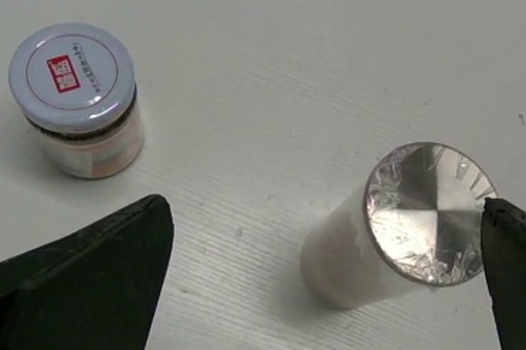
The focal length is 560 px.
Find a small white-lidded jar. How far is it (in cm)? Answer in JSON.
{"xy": [73, 84], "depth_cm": 28.8}
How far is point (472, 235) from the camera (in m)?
0.257
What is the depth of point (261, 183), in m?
0.397
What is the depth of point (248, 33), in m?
0.436
